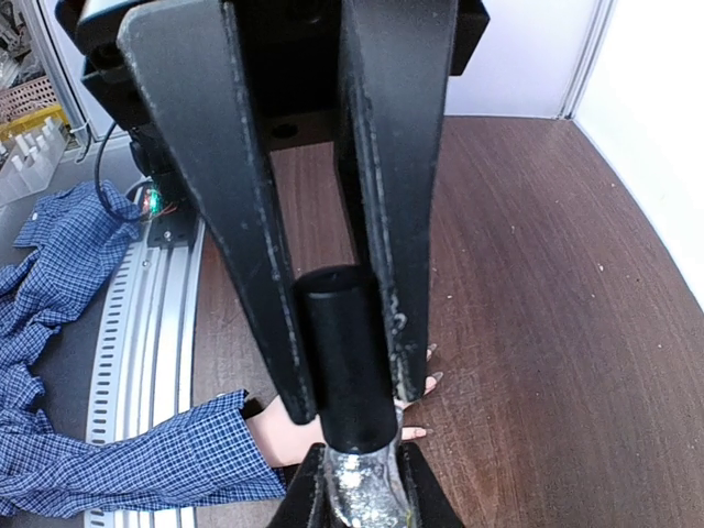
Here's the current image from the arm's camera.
Prompt: How far away from the viewer does the blue checked sleeve located at 98,462 sit, in inches?
Response: That's 9.9 inches.

Prompt: Check whether the distance from the camera to the cap located at 348,351 is below 4 inches.
Response: Yep

Prompt: Okay, the point at 116,510 versus the point at 293,182: which one's closer to the camera?
Response: The point at 116,510, by the look of it.

